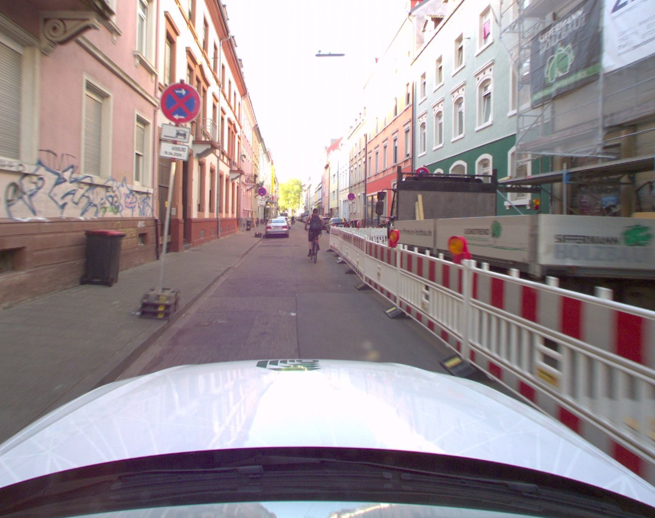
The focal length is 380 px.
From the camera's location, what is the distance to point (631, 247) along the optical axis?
438cm

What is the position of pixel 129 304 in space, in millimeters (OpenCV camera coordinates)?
(-3088, 711, 5711)

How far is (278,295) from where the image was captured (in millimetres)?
7370

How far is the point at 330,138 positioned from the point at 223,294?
7471cm

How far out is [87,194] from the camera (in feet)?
22.9

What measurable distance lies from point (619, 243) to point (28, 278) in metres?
7.54

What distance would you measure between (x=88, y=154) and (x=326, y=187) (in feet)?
228

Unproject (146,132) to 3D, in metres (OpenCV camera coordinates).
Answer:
(-5.21, -3.55, 10.12)

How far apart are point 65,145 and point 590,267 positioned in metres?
7.84

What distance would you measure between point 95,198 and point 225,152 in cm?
1609

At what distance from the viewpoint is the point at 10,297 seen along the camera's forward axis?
4.96 m

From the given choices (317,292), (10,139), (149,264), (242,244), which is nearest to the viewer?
(10,139)

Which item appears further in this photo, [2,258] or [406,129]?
[406,129]

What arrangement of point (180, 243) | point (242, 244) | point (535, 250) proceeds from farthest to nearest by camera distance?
point (242, 244)
point (180, 243)
point (535, 250)

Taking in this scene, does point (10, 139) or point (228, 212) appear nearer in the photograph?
point (10, 139)

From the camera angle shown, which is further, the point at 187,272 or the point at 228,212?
the point at 228,212

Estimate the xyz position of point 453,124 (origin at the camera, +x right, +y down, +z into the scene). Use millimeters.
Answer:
(5958, -6425, 18662)

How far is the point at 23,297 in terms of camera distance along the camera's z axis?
524cm

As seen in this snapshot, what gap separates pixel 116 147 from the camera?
320 inches

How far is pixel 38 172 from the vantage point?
5.41 meters

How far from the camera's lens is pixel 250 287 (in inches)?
319

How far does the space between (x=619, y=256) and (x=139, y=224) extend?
31.6 feet

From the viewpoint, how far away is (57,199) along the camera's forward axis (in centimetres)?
605
